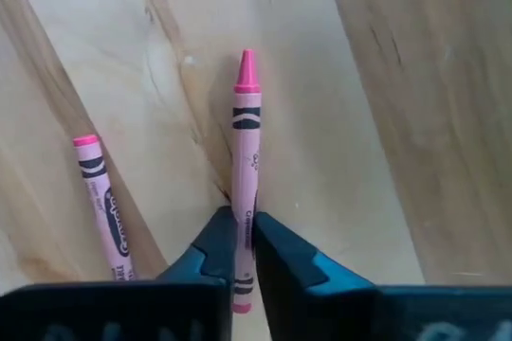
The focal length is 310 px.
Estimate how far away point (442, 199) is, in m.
0.089
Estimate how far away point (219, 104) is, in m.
0.092
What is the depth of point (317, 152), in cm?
9.1
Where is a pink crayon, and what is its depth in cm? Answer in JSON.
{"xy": [246, 110], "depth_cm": 8.5}
